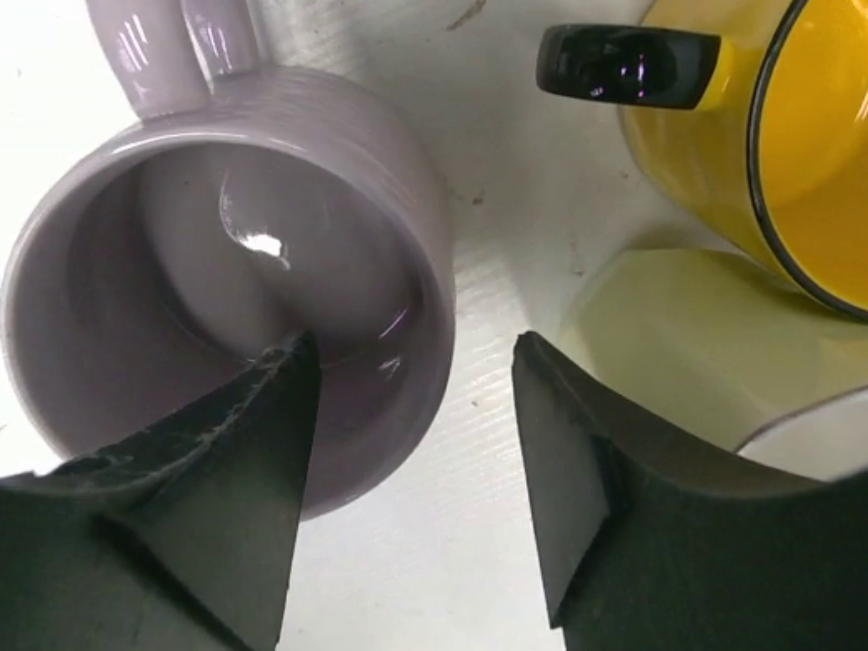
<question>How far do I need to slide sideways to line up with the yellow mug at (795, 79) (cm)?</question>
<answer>11.5 cm right.</answer>
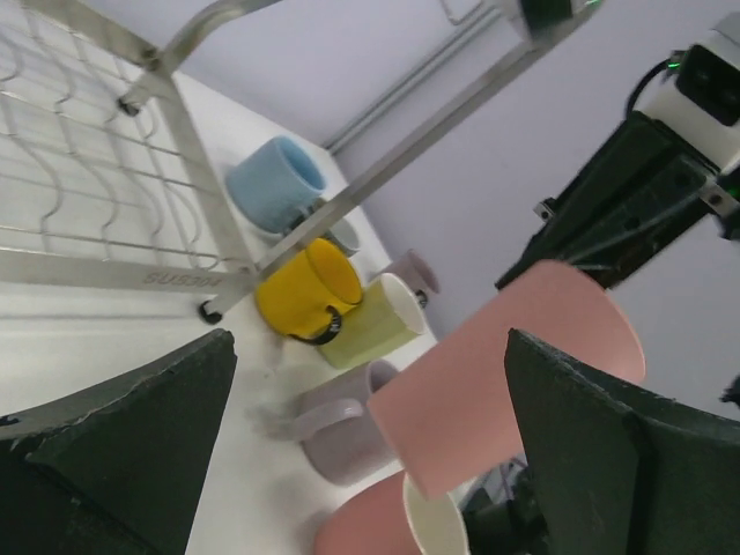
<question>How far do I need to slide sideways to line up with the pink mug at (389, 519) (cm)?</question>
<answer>1.3 cm right.</answer>
